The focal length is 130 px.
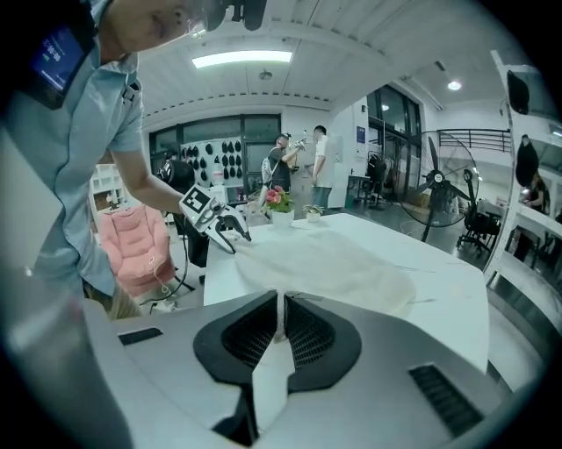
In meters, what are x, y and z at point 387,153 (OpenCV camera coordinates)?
(3.527, -2.477, 3.389)

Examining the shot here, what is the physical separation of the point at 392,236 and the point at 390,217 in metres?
2.463

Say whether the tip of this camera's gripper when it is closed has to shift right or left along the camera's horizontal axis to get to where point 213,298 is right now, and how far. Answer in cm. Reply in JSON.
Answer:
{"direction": "left", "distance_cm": 11.6}

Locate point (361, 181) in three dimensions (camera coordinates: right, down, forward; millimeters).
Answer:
(2206, -1256, 3267)

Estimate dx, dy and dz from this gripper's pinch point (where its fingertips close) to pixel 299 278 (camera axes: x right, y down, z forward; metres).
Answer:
(0.040, 0.043, 0.129)

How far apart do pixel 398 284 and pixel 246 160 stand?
3.520 m

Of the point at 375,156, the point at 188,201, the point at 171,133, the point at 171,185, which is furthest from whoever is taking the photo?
the point at 375,156

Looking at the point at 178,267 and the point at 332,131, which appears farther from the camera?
the point at 332,131

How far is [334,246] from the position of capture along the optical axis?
1.192ft

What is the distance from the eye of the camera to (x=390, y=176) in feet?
11.222

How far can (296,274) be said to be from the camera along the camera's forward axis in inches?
9.63

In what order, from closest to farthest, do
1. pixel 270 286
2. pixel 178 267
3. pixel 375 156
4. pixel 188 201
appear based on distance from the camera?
1. pixel 270 286
2. pixel 188 201
3. pixel 178 267
4. pixel 375 156

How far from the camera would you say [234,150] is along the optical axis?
9.528 feet

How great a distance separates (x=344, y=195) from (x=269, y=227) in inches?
116.29

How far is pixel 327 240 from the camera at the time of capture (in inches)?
15.63

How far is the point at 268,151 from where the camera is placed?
9.993 ft

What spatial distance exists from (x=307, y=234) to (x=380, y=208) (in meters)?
3.516

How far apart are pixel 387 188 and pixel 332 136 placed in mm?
2635

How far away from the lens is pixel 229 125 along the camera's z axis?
2.679 m

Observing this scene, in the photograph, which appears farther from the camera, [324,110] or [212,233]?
[324,110]

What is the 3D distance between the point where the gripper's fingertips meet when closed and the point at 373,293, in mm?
194

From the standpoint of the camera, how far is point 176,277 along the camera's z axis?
97.8 cm

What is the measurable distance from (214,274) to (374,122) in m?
5.241

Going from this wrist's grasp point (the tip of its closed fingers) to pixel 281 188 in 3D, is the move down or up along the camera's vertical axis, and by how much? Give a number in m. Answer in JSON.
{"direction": "up", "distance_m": 0.190}

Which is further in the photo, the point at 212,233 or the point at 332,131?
the point at 332,131

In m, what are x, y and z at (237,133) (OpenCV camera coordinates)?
(-1.094, -2.301, 2.780)

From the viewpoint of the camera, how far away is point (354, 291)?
199 mm
